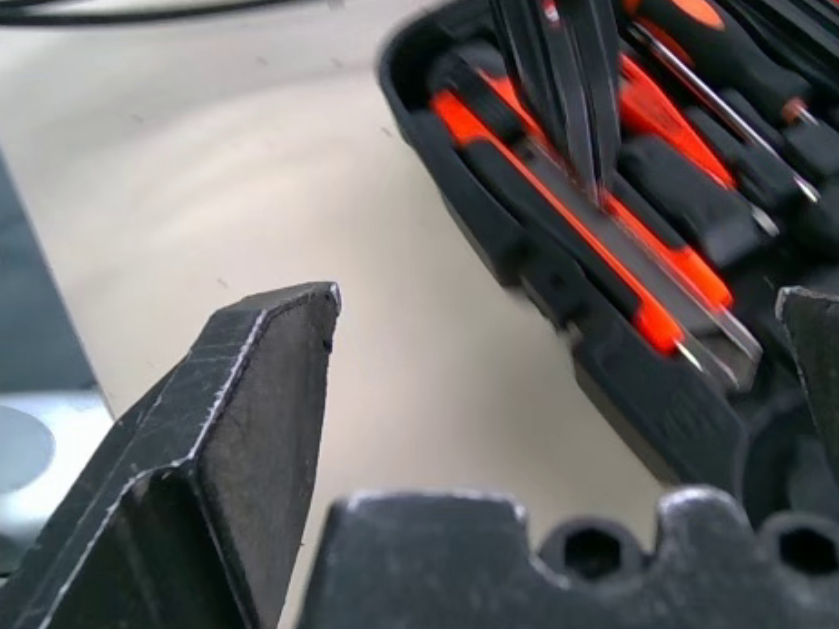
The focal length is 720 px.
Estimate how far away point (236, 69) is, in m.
0.290
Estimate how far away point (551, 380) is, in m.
0.216
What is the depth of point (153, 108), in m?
0.279
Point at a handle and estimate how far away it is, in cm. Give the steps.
Location: (700, 33)
Edge pixels: (691, 65), (731, 16)
Span in pixels = sqrt((731 - 691)^2 + (65 - 16)^2) = 63 px
Physical span ≈ 2.3 cm
Distance = focal length * physical span / span in pixels = 720 * 2.3 / 63 = 26.3 cm
